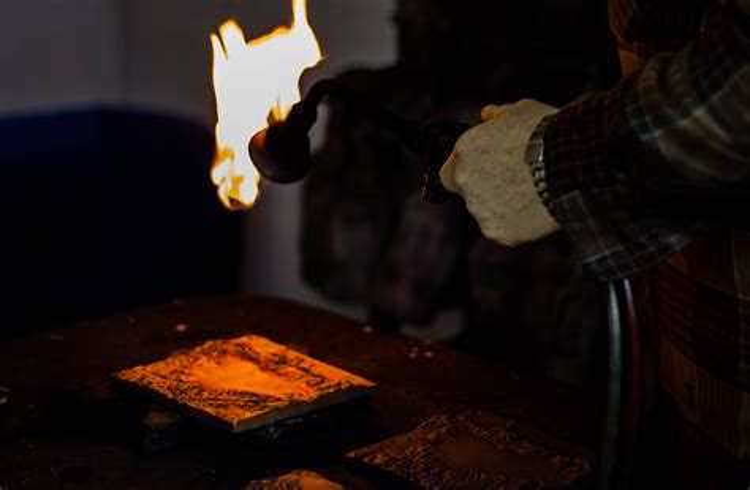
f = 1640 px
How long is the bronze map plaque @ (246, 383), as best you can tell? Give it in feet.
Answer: 0.7
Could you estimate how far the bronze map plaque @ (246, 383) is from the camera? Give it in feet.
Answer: 4.6
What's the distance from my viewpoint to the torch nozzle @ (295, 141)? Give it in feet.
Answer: 4.4
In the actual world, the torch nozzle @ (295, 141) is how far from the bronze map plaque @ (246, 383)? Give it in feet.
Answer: 0.7
